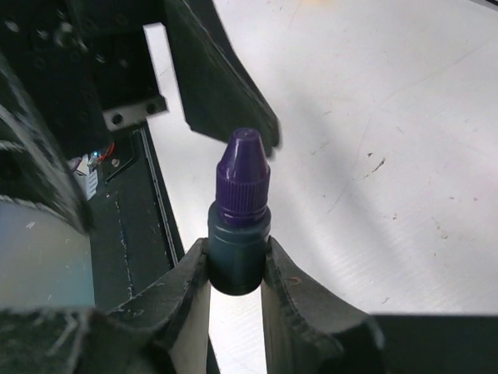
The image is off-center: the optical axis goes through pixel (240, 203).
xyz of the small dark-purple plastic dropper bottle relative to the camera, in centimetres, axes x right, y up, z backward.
(-0.1, -0.3, -10.9)

